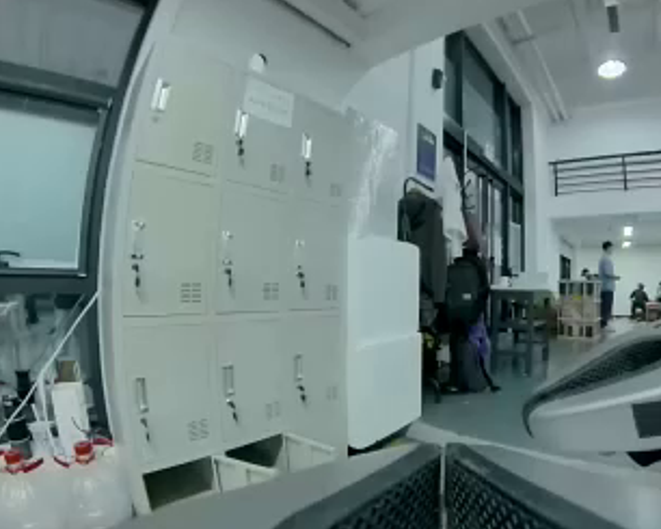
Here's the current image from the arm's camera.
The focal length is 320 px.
Estimate how far the spot at 325,113 lies from the spot at 644,68 in the physical scene.
A. 13.05 m B. 7.43 m

B.

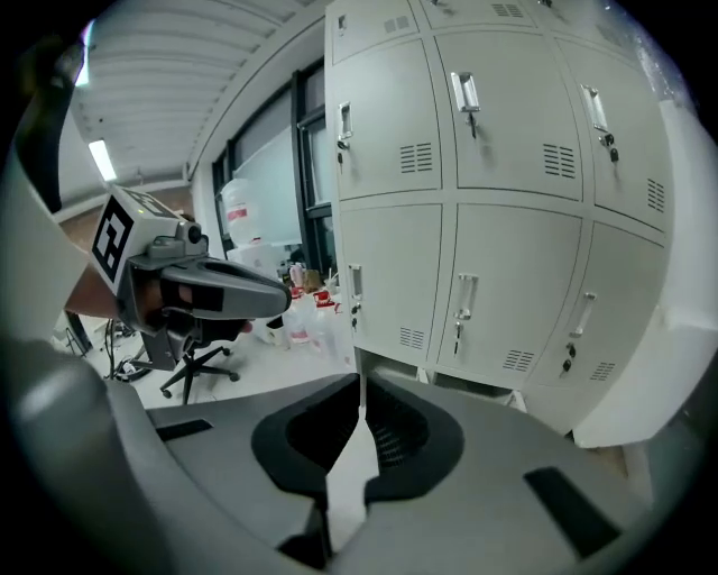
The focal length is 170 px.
Estimate how far the spot at 278,363 lies from the spot at 263,320 in the physical scene.
A. 0.38 m B. 0.78 m

A.

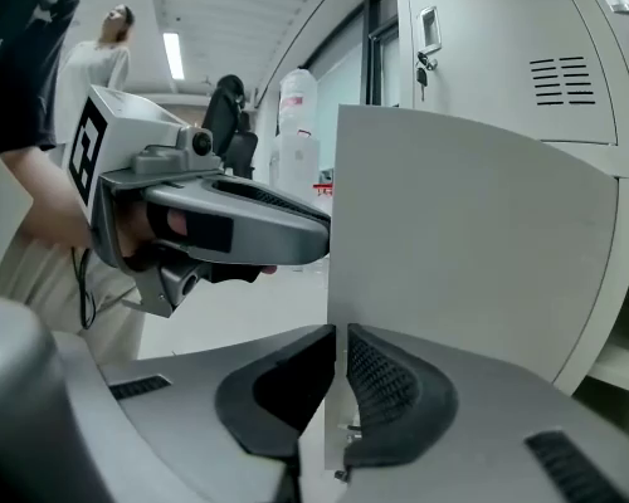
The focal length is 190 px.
Estimate how far the spot at 367,255 lies from the spot at 410,208 in the physical scene.
A. 0.19 m B. 0.09 m C. 0.04 m

C.

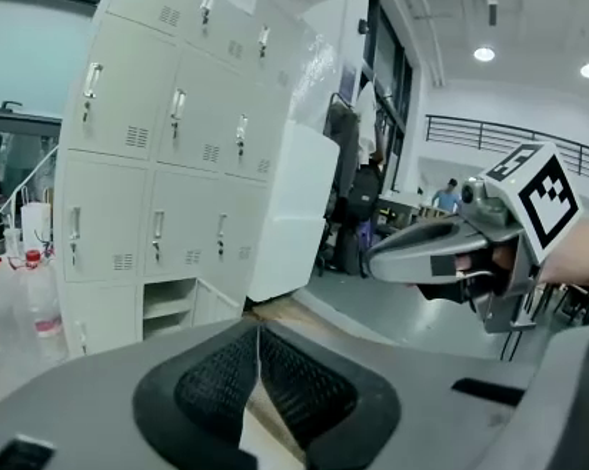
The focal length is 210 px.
Estimate how far the spot at 309,250 lies from the spot at 362,29 in the physical scene.
A. 4.65 m B. 1.10 m C. 2.88 m D. 1.78 m

C.

